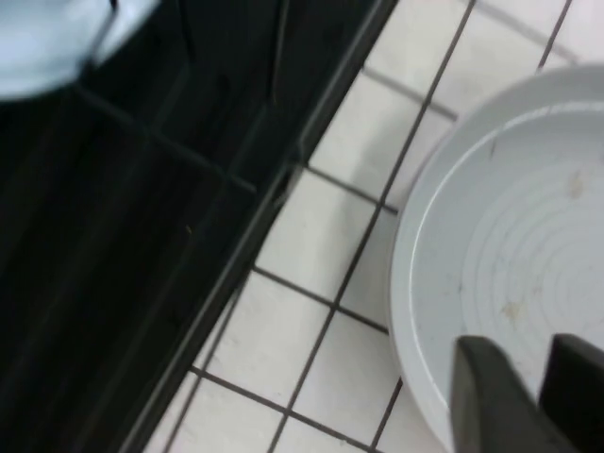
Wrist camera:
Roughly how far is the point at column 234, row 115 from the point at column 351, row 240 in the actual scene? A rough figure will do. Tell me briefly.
Around 7 centimeters.
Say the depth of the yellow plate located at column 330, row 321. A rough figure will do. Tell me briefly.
This photo doesn't show any yellow plate.
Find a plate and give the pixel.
column 510, row 237
